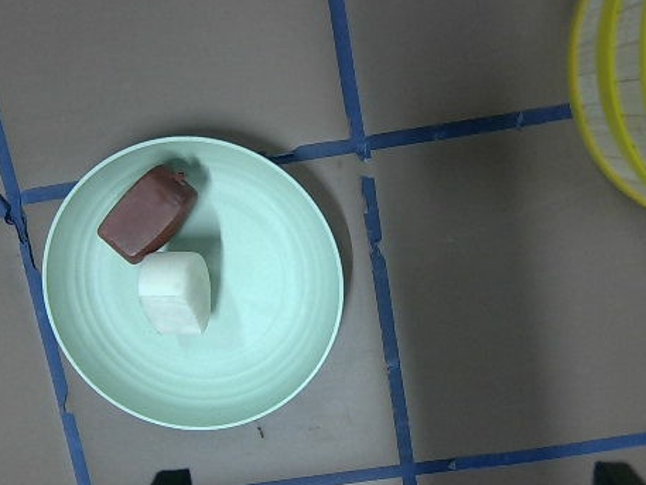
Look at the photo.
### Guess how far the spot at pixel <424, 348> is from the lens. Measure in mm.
463 mm

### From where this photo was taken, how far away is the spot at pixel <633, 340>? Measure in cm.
45.3 cm

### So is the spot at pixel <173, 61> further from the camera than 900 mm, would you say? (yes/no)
no

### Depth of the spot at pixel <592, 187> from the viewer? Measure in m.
0.435 m

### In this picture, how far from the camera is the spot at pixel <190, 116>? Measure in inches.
17.4 in

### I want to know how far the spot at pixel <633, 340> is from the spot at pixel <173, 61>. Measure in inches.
14.5 in

